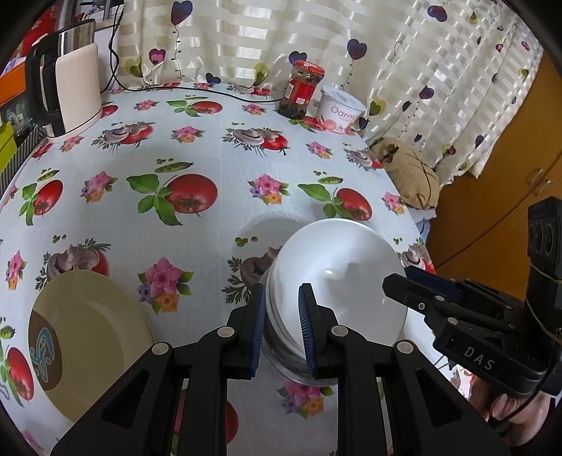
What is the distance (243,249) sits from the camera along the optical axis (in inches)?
9.18

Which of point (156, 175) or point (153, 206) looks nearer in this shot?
point (153, 206)

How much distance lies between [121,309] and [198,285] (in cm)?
8.1

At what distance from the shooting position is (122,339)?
0.419ft

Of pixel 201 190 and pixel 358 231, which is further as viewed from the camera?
pixel 201 190

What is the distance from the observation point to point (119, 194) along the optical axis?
0.217 meters

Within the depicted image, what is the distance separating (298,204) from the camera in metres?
0.293

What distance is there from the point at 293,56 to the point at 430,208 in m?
0.623

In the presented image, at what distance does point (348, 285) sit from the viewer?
0.181m

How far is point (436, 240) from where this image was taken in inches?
34.04

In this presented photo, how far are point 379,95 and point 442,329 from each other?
0.694 meters

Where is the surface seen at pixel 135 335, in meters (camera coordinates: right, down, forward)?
(-0.115, 0.080, 0.131)

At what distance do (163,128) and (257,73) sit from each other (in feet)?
0.995

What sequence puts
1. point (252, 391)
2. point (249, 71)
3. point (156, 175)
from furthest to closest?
point (249, 71) > point (156, 175) > point (252, 391)

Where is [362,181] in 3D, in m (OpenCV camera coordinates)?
(0.157, -0.102, 0.378)

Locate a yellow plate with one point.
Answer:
(88, 337)

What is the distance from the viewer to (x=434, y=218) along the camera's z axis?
0.866 metres

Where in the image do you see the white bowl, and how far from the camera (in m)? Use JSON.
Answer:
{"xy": [337, 281], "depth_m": 0.183}

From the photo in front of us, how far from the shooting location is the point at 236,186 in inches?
10.95
